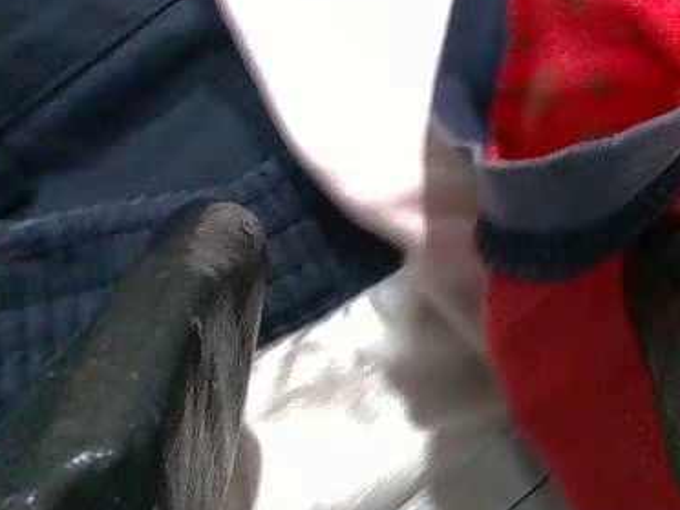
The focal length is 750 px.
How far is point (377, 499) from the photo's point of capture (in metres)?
0.121

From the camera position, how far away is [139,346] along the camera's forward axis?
6.5 cm

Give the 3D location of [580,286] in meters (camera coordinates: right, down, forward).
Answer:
(0.032, 0.004, 0.096)

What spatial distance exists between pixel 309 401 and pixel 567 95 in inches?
2.66

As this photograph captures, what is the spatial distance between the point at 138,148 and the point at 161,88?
0.013 metres

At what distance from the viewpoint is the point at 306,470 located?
120 millimetres

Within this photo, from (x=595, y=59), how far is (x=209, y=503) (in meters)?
0.066

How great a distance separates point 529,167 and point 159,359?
0.160ft

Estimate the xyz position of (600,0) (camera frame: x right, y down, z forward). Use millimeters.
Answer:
(31, -31, 86)

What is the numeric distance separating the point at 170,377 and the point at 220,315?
1.4cm

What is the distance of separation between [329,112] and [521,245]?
46 mm

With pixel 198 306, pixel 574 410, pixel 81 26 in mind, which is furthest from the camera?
pixel 81 26

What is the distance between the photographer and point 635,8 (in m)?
0.083

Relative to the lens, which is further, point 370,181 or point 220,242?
point 370,181

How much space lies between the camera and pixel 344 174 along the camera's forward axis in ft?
0.402

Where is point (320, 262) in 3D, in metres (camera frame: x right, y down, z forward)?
(-0.003, 0.001, 0.138)

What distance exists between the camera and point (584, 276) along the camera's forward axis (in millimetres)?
95

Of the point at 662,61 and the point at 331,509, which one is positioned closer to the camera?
the point at 662,61

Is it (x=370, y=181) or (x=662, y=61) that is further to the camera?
(x=370, y=181)

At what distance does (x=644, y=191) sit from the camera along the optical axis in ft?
0.290

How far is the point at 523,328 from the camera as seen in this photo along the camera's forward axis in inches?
3.98

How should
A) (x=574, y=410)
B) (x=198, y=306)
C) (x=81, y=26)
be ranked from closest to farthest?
(x=198, y=306) < (x=574, y=410) < (x=81, y=26)

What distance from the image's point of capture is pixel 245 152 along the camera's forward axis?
0.143 m
